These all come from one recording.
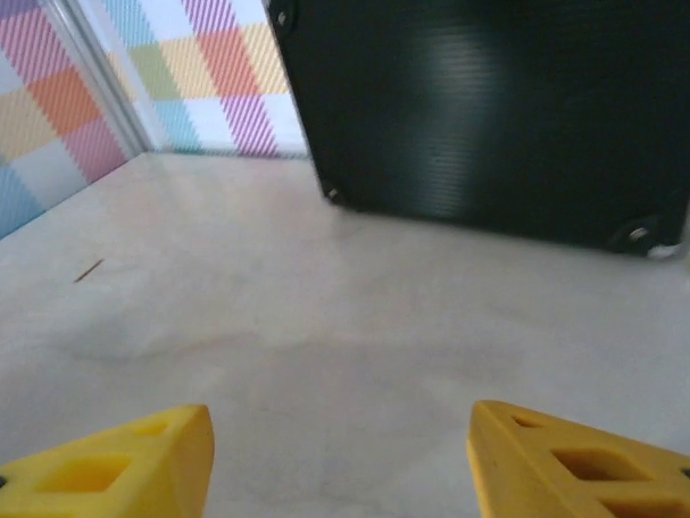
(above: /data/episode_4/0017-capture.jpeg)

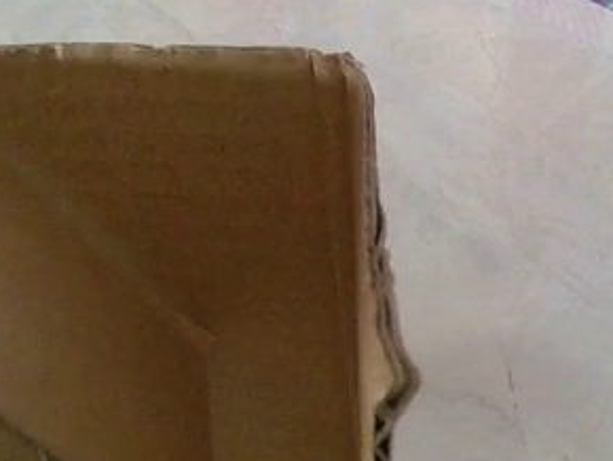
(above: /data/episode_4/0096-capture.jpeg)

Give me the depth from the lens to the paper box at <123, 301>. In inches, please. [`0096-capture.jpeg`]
Approximately 4.3 inches.
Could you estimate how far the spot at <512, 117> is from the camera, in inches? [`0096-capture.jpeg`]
Looks like 16.1 inches.
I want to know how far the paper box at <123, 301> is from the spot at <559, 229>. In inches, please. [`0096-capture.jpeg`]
10.3 inches
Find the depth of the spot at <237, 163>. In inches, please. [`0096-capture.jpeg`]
3.8 inches.
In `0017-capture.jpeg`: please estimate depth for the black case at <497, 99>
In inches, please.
Approximately 11.4 inches.
